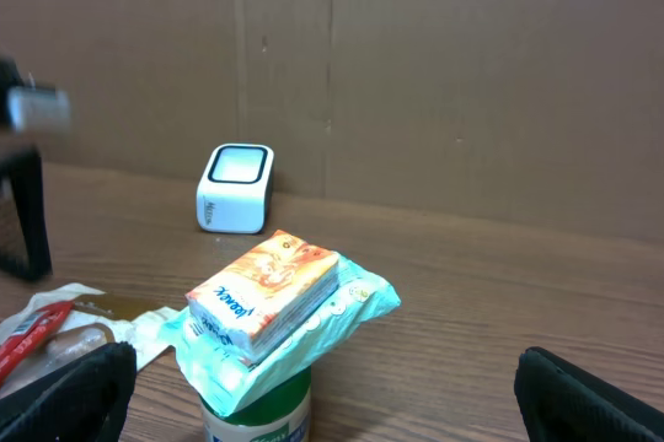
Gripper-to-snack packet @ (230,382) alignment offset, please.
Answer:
0.047 meters to the left, 0.082 meters down
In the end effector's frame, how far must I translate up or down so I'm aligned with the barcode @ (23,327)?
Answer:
0.136 meters down
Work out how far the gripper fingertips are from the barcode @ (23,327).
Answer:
0.327 meters
